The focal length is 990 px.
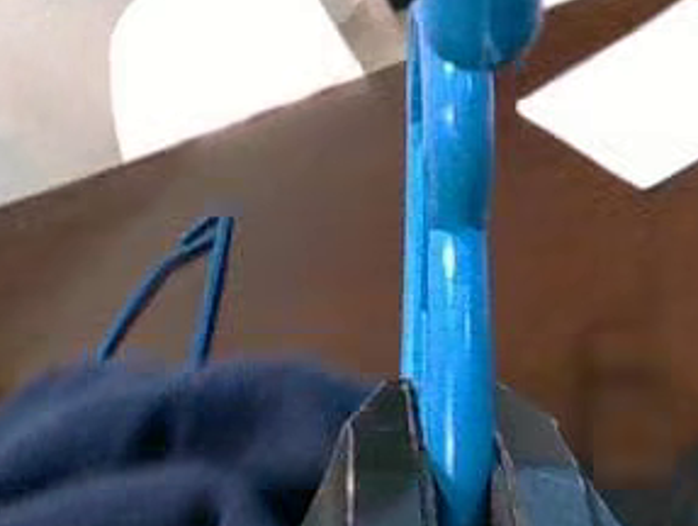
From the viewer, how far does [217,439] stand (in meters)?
0.191

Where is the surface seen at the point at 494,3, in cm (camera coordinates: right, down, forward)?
(1.2, -2.1, 8.1)

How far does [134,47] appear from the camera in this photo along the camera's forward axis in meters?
0.954

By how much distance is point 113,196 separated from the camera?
2.555 feet

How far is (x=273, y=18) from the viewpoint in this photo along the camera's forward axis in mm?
851

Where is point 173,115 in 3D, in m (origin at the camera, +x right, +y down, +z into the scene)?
(-0.165, -0.139, 0.934)

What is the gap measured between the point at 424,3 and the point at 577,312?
0.266 m

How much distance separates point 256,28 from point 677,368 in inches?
25.39

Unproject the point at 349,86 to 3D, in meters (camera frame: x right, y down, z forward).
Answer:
(0.000, -0.123, 0.688)

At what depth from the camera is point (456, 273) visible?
0.086 metres

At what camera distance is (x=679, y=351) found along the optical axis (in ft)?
0.966

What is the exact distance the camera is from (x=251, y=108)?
0.879m

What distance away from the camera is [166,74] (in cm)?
93.2

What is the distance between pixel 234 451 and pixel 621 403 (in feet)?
0.471

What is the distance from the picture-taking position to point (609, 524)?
80 mm

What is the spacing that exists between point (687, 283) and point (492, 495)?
0.254 m
